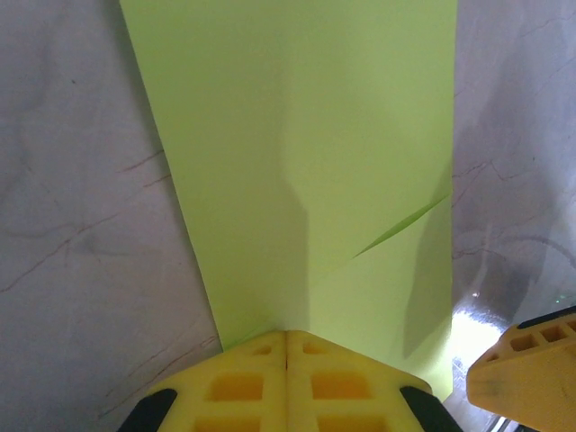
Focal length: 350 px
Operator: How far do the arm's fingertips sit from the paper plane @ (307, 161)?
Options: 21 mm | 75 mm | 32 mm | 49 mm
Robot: 49 mm
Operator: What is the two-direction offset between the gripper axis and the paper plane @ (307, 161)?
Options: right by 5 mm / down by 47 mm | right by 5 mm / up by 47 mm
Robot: right by 5 mm / up by 47 mm
